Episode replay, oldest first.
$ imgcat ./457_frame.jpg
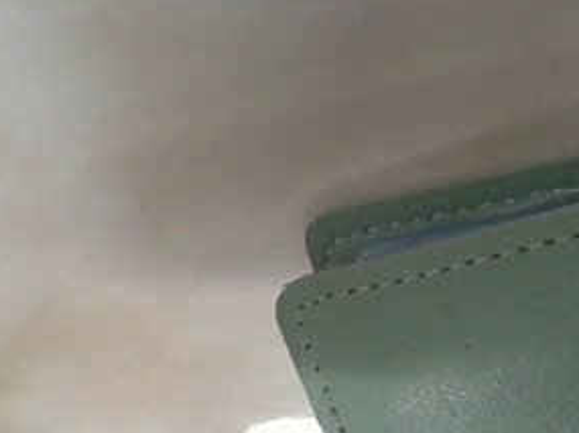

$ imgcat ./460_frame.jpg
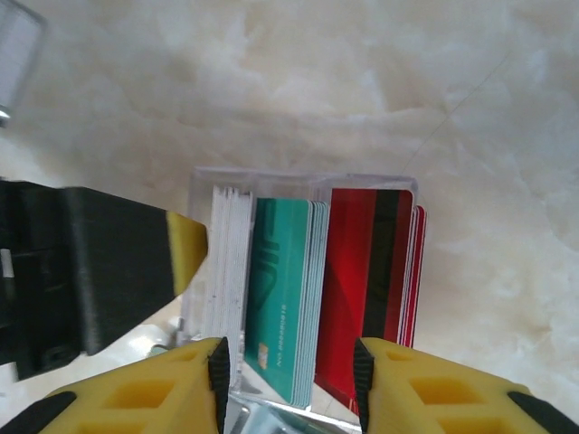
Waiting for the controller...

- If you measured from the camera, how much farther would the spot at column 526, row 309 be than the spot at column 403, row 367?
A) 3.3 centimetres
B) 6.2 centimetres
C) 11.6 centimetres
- C) 11.6 centimetres
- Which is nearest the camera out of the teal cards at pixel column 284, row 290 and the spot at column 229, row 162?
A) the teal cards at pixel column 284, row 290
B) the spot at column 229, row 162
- A) the teal cards at pixel column 284, row 290
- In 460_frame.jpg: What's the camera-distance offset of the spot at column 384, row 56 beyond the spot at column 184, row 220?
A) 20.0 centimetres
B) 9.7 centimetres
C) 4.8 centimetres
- C) 4.8 centimetres
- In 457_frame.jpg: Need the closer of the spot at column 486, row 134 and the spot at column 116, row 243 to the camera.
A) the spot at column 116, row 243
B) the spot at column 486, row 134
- B) the spot at column 486, row 134
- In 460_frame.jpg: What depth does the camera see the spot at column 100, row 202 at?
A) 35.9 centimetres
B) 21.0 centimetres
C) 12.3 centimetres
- C) 12.3 centimetres
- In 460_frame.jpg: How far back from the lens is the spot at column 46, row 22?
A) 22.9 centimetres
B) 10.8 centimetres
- A) 22.9 centimetres
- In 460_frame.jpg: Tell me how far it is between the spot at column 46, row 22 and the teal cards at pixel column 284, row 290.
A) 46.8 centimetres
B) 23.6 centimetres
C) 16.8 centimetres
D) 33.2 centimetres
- B) 23.6 centimetres
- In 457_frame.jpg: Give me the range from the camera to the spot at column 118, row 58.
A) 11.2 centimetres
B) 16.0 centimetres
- A) 11.2 centimetres
